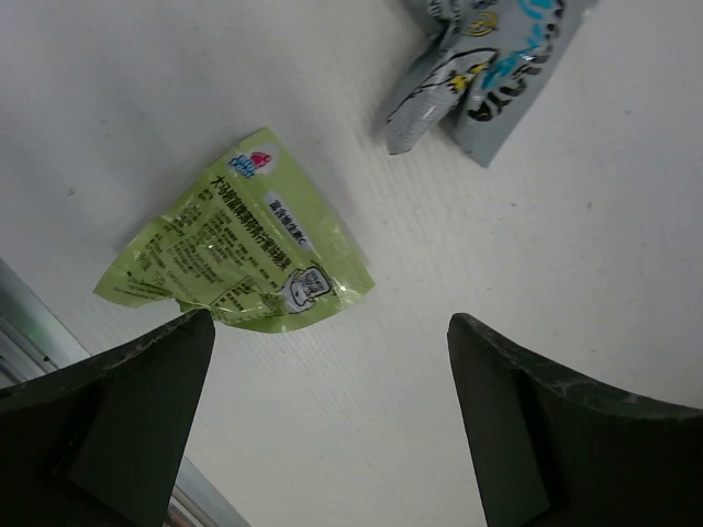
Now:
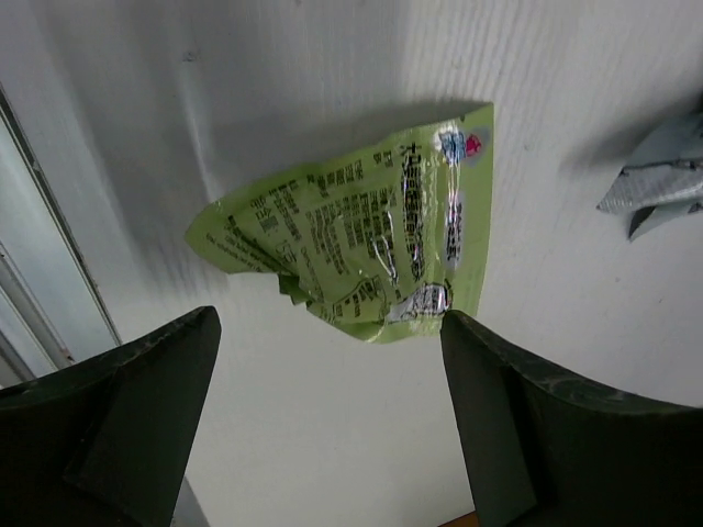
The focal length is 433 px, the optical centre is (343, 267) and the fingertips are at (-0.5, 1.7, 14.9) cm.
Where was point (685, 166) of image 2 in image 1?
[418, 92]
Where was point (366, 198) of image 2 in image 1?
[208, 225]
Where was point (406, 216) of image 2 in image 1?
[247, 226]
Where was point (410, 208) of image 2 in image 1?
[245, 219]
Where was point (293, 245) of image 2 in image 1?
[162, 272]
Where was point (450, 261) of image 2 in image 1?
[303, 245]
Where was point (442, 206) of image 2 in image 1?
[264, 208]
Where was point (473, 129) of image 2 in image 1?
[254, 148]
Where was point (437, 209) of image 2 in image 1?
[263, 211]
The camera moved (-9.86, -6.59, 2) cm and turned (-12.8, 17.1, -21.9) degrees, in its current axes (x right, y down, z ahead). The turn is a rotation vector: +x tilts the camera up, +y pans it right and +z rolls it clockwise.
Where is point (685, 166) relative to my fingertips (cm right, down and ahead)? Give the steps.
Match in image 1: (418, 92)
Lens distortion: small
Without the rotation = (418, 92) rotated by (12.8, -17.1, 21.9) degrees = (376, -3)
Shift in x = 376 - 685 = -309 px
Pixels from centre = 376 - 343 = 33 px
Depth = (focal length × move right - pixels from centre × move ahead) / shift = (433 × (-9.86) - 33 × 2) / (-309) = (-4269.38 - 66) / (-309) = -4335.38 / (-309) = 14.0 cm
Right of the camera ≈ 11.3 cm
Down from the camera ≈ -3.3 cm
Offset = (right, down, depth) - fingertips = (11.3, -3.3, 14.0) - (-0.5, 1.7, 14.9) = (11.8, -5.0, -0.9) cm
Between the fingers? no
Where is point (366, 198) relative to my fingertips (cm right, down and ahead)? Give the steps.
Match in image 1: (208, 225)
Lens distortion: small
Without the rotation = (208, 225) rotated by (12.8, -17.1, 21.9) degrees = (88, 23)
Shift in x = 88 - 366 = -278 px
Pixels from centre = 88 - 343 = -255 px
Depth = (focal length × move right - pixels from centre × move ahead) / shift = (433 × (-9.86) - (-255) × 2) / (-278) = (-4269.38 - (-510)) / (-278) = -3759.38 / (-278) = 13.5 cm
Right of the camera = (x - centre x) × depth / focal length = (366 - 343) × 13.5 / 433 = 0.7 cm
Down from the camera = (y - centre y) × depth / focal length = (198 - 267) × 13.5 / 433 = -2.2 cm
Offset = (right, down, depth) - fingertips = (0.7, -2.2, 13.5) - (-0.5, 1.7, 14.9) = (1.2, -3.9, -1.4) cm
Between the fingers? no
